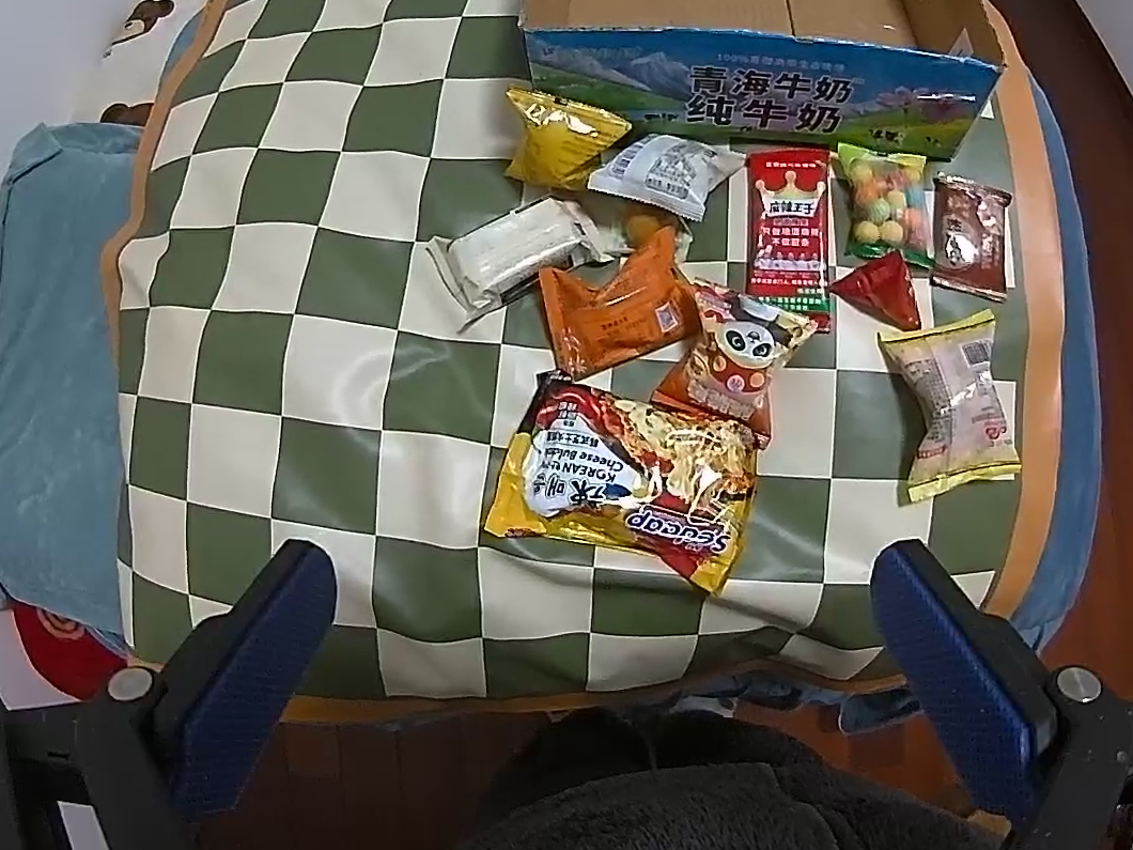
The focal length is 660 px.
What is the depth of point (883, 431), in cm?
44.0
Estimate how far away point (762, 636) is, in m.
0.457
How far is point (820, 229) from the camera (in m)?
0.466
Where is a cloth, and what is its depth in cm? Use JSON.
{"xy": [307, 386], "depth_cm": 49.6}
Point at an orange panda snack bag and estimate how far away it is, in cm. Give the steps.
Pixel: (746, 338)
Opposite edges: (714, 414), (757, 298)
Size in pixels = √((757 - 714)² + (414 - 298)²) = 124 px
Real size ≈ 8.5 cm
Distance from the camera = focal length × real size / size in pixels = 660 × 8.5 / 124 = 45.2 cm
